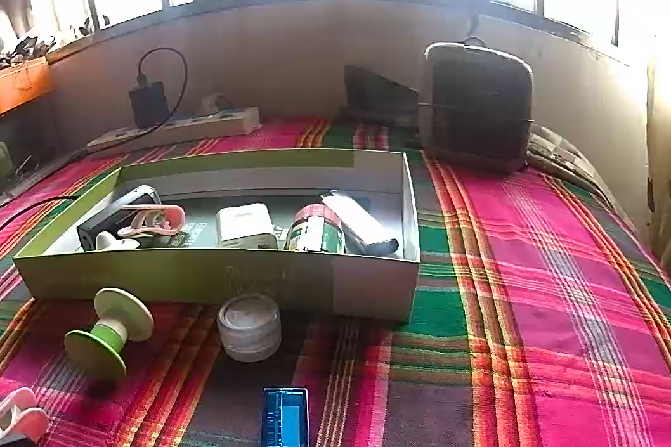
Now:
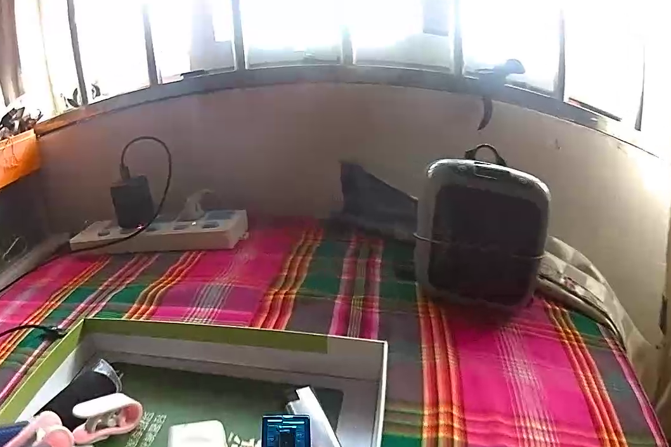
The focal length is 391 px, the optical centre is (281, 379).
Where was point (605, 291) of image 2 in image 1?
[593, 172]
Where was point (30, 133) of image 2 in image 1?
[43, 60]
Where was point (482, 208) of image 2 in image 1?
[474, 78]
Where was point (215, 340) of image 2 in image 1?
[246, 166]
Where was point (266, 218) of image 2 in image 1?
[277, 118]
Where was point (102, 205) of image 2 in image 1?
[114, 120]
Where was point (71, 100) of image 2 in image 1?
[83, 28]
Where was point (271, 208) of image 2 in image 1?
[280, 112]
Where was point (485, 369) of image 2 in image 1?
[491, 198]
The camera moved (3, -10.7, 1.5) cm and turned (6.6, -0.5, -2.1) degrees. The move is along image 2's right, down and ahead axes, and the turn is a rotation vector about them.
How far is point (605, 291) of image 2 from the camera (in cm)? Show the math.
In image 1: (593, 172)
Lens distortion: too large to triangulate
Depth ≈ 32.4 cm
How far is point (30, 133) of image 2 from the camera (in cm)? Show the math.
In image 1: (43, 60)
Lens distortion: too large to triangulate
Depth ≈ 45.8 cm
